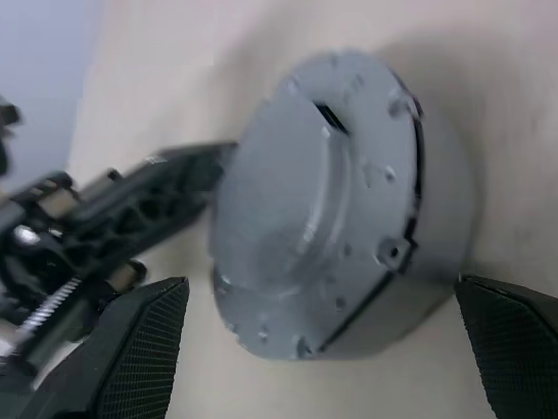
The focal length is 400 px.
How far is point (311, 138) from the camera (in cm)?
10.4
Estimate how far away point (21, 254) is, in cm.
14.5
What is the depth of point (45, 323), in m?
0.15
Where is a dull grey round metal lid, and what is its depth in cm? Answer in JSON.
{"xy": [316, 191], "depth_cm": 9.7}
